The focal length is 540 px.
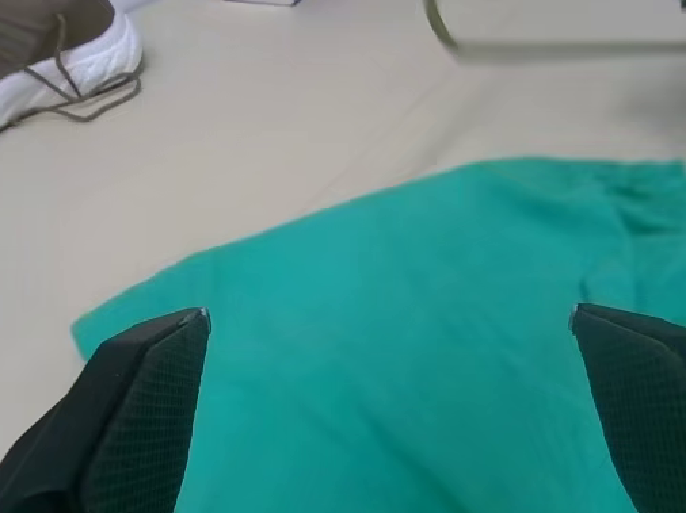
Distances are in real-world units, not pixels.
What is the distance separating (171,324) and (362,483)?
14.5cm

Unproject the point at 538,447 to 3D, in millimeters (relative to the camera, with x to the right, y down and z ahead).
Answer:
(78, 76, 207)

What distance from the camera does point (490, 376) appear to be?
0.769 ft

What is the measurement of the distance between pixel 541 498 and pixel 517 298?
3.95 inches

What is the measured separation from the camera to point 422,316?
0.867 feet

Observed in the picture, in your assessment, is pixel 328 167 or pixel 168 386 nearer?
pixel 168 386

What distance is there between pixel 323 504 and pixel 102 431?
0.159 m

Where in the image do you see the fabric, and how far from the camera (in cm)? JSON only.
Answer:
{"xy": [431, 395], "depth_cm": 23.1}

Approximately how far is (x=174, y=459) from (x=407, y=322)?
18.9 centimetres

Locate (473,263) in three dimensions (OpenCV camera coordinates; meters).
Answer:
(0.070, 0.004, 0.285)

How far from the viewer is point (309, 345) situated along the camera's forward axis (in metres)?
0.258

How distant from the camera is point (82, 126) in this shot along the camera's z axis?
44.1 cm

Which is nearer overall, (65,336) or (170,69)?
(65,336)

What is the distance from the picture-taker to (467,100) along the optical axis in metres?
0.431

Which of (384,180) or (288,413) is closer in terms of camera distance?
(288,413)

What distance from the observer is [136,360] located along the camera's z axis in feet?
0.245

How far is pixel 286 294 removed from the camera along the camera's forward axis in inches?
11.11

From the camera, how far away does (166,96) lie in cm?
46.9
